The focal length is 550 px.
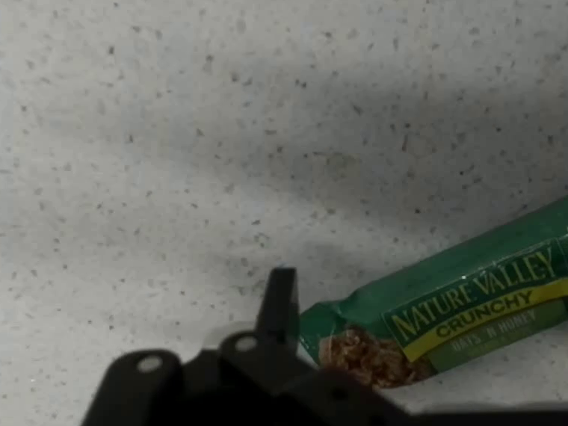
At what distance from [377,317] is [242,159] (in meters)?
0.074

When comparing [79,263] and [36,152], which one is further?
[79,263]

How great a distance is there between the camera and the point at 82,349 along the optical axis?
23.9 cm

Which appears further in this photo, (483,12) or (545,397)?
(545,397)

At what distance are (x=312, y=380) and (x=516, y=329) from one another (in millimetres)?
125

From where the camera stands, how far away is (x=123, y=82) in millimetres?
184

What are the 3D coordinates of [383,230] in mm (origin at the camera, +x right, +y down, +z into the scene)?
(38, 7, 202)

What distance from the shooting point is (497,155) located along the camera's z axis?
0.608 feet

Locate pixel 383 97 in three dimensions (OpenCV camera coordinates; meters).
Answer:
(0.033, -0.038, 0.179)

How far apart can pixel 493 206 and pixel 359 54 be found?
0.075m

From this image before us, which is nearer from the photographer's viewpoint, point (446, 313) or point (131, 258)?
point (446, 313)

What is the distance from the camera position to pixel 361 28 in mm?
170

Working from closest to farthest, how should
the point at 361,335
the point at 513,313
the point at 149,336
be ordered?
the point at 513,313, the point at 361,335, the point at 149,336

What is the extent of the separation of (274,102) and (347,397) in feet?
0.383

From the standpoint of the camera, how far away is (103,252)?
0.707 feet

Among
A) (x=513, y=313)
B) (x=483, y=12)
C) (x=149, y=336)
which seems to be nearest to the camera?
(x=483, y=12)

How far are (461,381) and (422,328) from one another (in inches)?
2.37

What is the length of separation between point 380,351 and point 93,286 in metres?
0.115

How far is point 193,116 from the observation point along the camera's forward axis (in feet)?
0.616

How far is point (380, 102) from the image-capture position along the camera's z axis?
0.180 m

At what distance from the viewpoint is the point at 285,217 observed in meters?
0.203

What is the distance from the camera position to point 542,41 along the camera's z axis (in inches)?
6.57

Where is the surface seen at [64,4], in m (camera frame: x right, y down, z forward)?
(-0.066, -0.063, 0.175)
